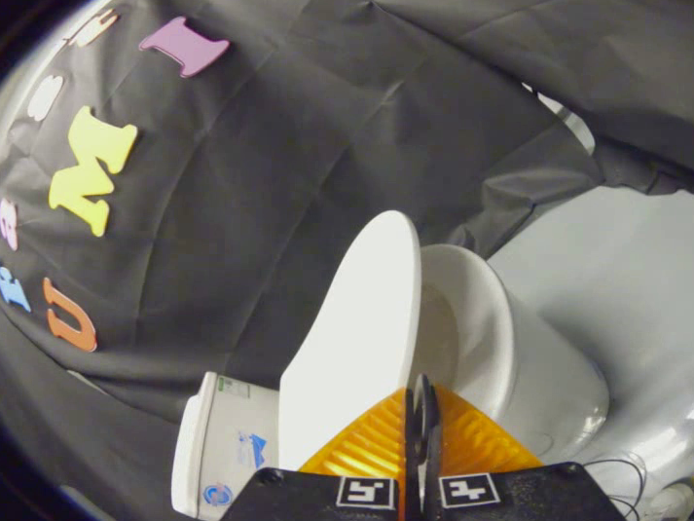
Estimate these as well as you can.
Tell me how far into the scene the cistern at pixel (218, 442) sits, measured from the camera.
40.8 cm
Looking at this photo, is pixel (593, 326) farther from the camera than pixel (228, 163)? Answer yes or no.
No
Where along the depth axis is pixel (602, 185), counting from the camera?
62.1 cm
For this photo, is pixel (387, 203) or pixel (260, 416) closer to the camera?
Pixel (260, 416)
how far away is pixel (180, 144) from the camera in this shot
76.8 cm
